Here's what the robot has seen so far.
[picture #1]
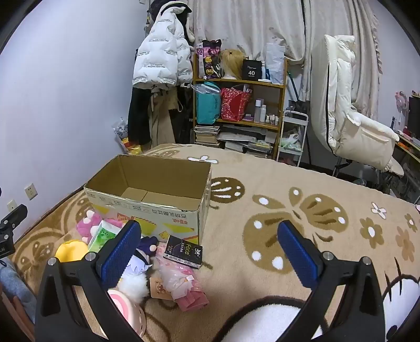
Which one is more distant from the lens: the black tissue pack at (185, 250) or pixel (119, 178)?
pixel (119, 178)
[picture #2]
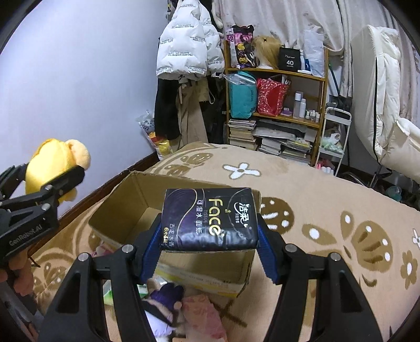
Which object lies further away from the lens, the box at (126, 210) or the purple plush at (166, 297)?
box
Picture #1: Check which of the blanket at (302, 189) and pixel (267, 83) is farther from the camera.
pixel (267, 83)
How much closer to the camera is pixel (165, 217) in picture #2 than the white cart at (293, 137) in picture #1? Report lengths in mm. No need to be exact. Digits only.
993
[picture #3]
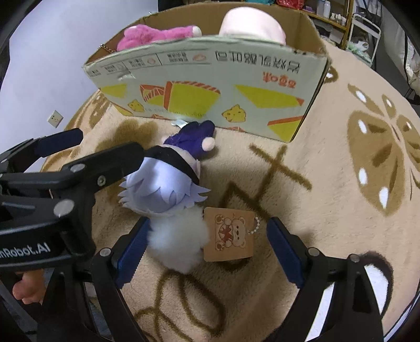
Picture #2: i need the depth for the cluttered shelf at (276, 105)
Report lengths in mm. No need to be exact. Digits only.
951
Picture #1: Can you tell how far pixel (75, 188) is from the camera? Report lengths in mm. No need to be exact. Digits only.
935
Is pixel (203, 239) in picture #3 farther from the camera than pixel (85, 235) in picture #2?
No.
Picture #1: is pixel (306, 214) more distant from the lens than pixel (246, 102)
No.
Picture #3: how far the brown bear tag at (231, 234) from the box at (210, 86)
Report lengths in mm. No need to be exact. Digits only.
119
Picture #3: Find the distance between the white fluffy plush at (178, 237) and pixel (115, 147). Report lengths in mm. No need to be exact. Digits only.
70
